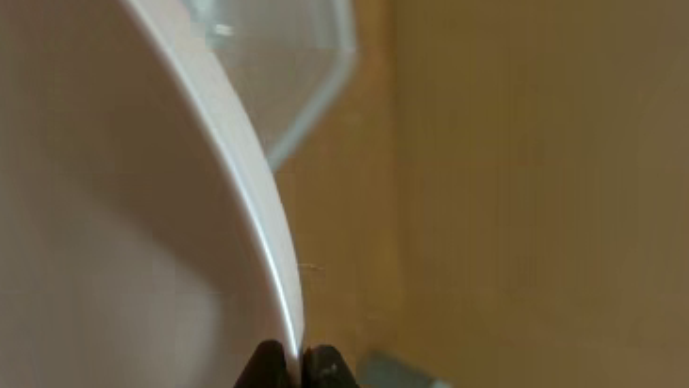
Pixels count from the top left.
In this image, the depth of the surface at (x=170, y=343) is roughly 133mm.
In this image, the depth of the surface at (x=475, y=281) is roughly 846mm.
In this image, the depth of the surface at (x=642, y=132) is roughly 580mm.
In this image, the depth of the surface at (x=490, y=306) is roughly 865mm.
In this image, the depth of the surface at (x=558, y=226) is roughly 708mm.
In this image, the depth of the surface at (x=639, y=196) is roughly 628mm.
The z-distance from the camera to the surface at (x=518, y=232) is 746mm.
